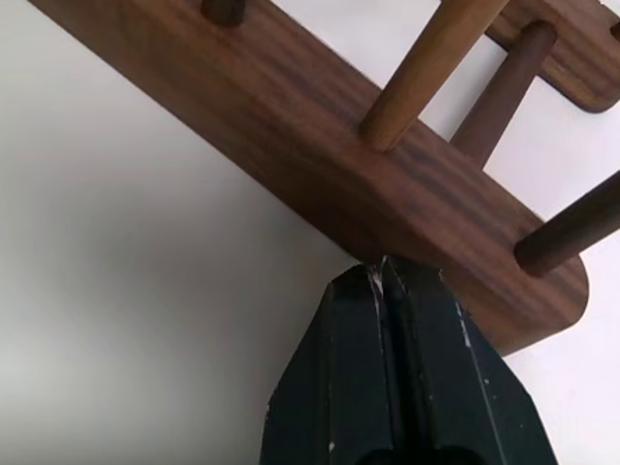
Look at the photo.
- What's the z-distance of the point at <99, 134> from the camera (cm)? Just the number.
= 11.2
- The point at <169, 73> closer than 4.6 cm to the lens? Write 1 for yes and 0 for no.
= 0
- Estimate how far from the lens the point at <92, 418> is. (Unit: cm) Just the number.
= 8.8
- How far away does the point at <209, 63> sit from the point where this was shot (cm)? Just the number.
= 9.9
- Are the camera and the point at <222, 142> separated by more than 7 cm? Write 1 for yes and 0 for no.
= 1
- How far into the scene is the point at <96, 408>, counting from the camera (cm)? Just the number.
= 8.9
